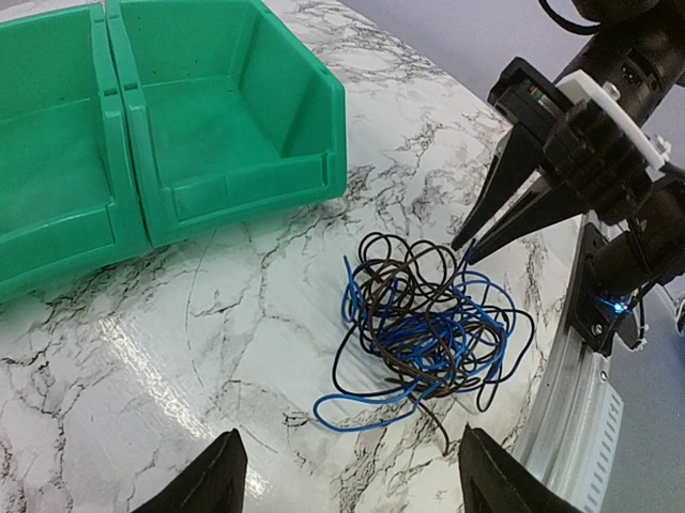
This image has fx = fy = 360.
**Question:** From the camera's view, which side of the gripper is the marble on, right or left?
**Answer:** left

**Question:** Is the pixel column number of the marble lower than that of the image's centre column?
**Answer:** yes

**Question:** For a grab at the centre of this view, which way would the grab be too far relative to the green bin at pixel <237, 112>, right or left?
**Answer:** right

